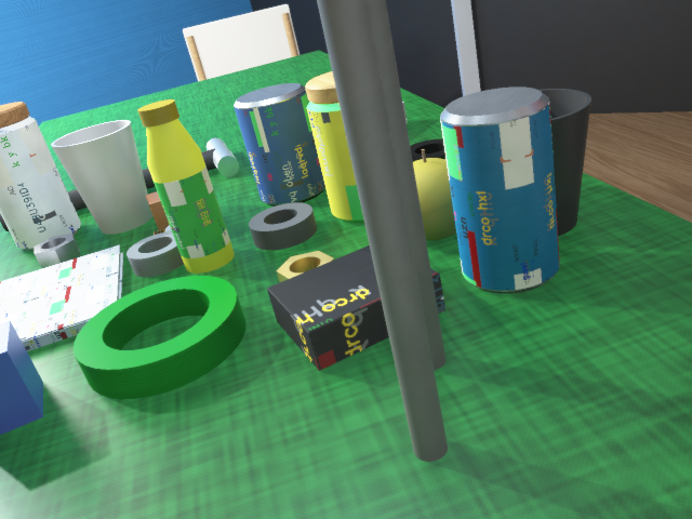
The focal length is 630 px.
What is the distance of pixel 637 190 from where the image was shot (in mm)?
2289

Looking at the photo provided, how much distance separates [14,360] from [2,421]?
40mm

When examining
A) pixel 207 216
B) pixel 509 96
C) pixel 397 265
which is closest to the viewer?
pixel 397 265

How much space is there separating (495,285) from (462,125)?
0.109 m

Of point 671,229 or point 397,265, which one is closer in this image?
point 397,265

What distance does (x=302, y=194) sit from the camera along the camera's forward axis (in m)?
0.637

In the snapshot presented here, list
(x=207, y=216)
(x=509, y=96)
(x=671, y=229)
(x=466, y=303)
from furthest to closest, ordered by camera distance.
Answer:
(x=207, y=216)
(x=671, y=229)
(x=466, y=303)
(x=509, y=96)

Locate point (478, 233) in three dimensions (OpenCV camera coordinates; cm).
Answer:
(8.5, -1.7, 39.9)

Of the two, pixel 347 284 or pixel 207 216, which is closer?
pixel 347 284

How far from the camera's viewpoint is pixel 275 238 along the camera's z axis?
0.549 m

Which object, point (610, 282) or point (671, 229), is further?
point (671, 229)

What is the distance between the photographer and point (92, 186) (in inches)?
25.52

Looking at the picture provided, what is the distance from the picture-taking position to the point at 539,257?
401 mm

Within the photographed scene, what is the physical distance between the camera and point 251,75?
1.446 meters

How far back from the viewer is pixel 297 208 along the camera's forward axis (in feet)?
1.908

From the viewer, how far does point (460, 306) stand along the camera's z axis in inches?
16.31

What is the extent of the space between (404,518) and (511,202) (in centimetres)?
19.7

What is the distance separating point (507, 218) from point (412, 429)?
6.09 inches

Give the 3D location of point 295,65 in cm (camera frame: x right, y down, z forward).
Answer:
(-11.5, -44.6, 143.6)

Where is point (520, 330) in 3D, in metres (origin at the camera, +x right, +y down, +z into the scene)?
(0.105, 0.043, 0.378)

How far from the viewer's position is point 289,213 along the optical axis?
1.925ft

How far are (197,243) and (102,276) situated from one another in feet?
0.328

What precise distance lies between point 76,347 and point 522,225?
1.002 feet
